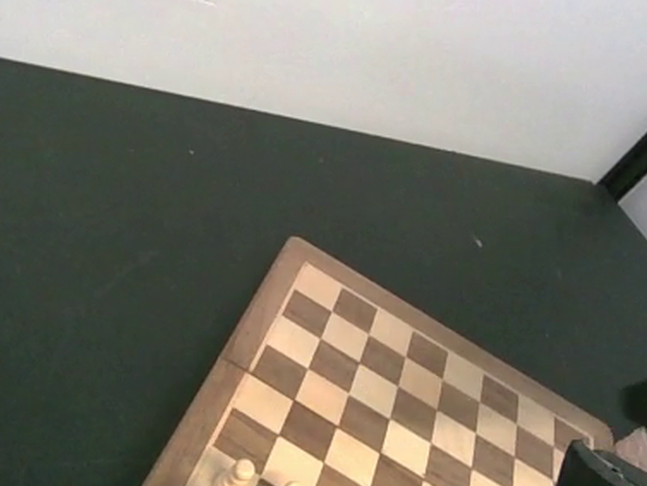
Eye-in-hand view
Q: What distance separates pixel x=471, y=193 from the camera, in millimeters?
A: Approximately 738mm.
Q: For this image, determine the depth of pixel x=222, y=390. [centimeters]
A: Approximately 37.9cm.
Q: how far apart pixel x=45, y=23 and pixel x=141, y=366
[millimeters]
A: Approximately 342mm.
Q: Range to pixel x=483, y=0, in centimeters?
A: Approximately 69.3cm.
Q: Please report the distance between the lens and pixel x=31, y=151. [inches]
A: Approximately 18.7in.
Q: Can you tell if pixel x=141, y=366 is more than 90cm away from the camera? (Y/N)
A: N.
